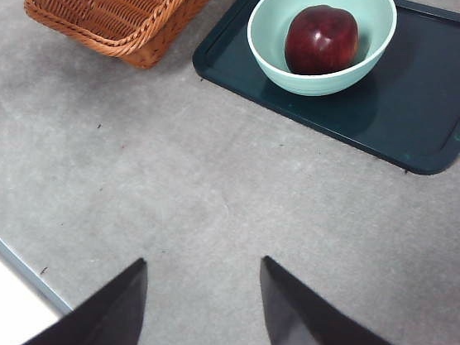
Question: If you pull the dark tray at (x=394, y=123) toward the centre of the photo, on which side of it are you, left or right? Return JSON.
Answer: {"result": "left"}

Question: If the gripper swept sideways toward the plum, which of its sides, left or right, would the gripper reach last, as seen from the camera? Return JSON.
Answer: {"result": "right"}

Question: Splitting the photo into two halves along a vertical line through the gripper, is the plum missing from the left or right part? Return JSON.
Answer: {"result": "left"}

